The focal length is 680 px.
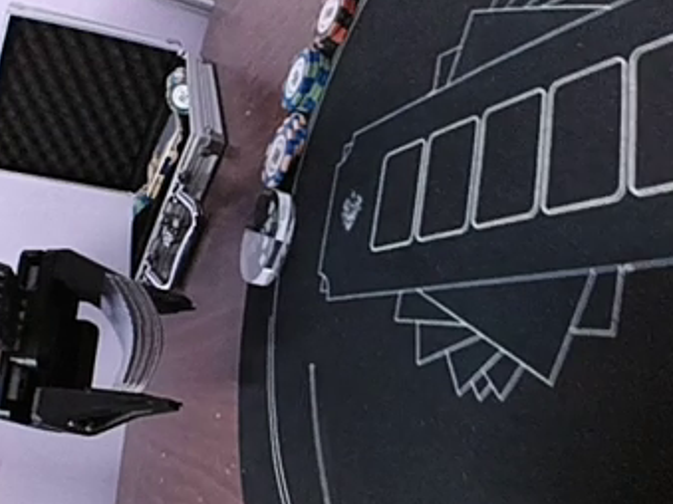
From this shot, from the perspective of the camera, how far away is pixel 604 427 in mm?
161

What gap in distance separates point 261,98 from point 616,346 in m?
0.411

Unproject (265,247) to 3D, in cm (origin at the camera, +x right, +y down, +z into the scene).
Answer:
(-4.3, -0.3, 40.1)

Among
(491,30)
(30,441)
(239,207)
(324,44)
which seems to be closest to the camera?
(491,30)

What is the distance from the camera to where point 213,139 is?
22.95 inches

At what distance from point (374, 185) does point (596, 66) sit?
136 mm

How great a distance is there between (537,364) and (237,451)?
250 millimetres

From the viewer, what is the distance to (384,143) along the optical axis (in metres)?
0.311

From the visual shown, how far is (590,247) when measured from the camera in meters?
0.182

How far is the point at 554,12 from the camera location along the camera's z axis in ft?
0.717

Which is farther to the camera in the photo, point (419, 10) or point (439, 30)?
point (419, 10)

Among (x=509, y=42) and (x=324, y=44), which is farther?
(x=324, y=44)

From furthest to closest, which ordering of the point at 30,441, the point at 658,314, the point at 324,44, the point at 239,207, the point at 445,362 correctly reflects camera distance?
the point at 30,441 → the point at 239,207 → the point at 324,44 → the point at 445,362 → the point at 658,314

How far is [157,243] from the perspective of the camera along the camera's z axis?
62.6 cm

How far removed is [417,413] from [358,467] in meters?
0.044

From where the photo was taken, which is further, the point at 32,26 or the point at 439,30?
the point at 32,26

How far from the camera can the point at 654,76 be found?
6.77 inches

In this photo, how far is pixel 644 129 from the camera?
0.564 feet

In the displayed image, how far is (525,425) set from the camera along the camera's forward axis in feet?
0.613

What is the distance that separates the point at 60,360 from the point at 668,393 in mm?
329

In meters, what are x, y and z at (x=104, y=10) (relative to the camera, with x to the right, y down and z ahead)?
(-0.322, -0.337, 0.860)

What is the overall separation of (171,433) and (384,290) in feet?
1.086

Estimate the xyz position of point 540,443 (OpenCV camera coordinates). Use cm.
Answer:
(5.8, 5.4, 18.0)
